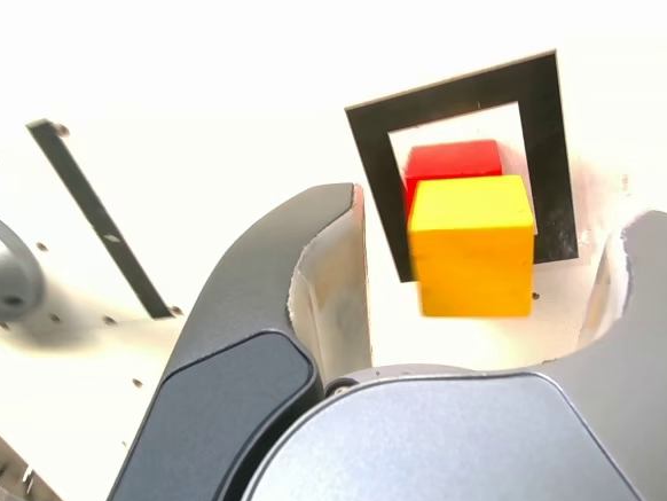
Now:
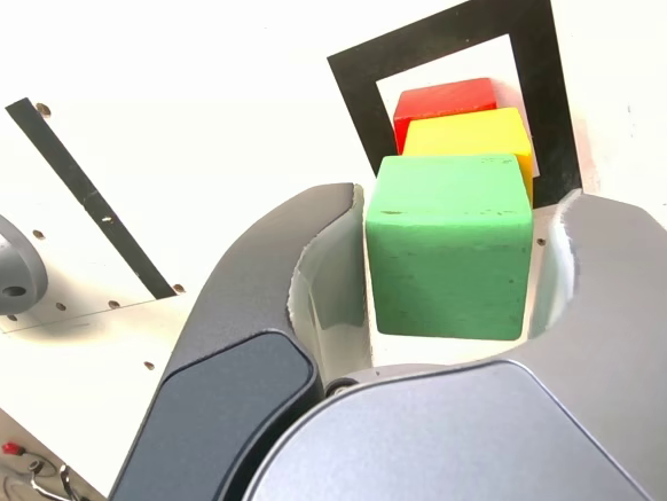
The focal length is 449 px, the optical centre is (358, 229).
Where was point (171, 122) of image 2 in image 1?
[186, 152]
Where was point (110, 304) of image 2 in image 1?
[105, 320]
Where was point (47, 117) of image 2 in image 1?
[65, 137]
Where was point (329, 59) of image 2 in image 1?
[346, 110]
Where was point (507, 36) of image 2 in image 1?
[516, 103]
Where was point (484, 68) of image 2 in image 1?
[491, 131]
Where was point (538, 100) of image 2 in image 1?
[540, 165]
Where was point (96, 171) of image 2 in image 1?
[107, 192]
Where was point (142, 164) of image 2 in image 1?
[153, 189]
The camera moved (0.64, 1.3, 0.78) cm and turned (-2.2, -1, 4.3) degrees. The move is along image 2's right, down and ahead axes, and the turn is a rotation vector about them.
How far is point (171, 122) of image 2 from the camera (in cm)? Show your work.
Match in image 1: (186, 152)
Lens distortion: small
Corrected for the turn = (186, 152) rotated by (2.2, 1, -4.3) degrees = (188, 148)
Parallax in y = 148 - 122 = 26 px
Pixels from centre = 148 - 229 = -81 px
Depth = (focal length * move down - pixels from centre * move ahead) / parallax = (449 * 1.3 - (-81) * 0.78) / 26 = (583.7 - (-63.18)) / 26 = 646.88 / 26 = 24.9 cm
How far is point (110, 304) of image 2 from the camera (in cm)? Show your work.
Match in image 1: (105, 320)
Lens distortion: small
Corrected for the turn = (105, 320) rotated by (2.2, 1, -4.3) degrees = (124, 319)
Parallax in y = 319 - 304 = 15 px
Pixels from centre = 319 - 229 = 90 px
Depth = (focal length * move down - pixels from centre * move ahead) / parallax = (449 * 1.3 - 90 * 0.78) / 15 = (583.7 - 70.2) / 15 = 513.5 / 15 = 34.2 cm
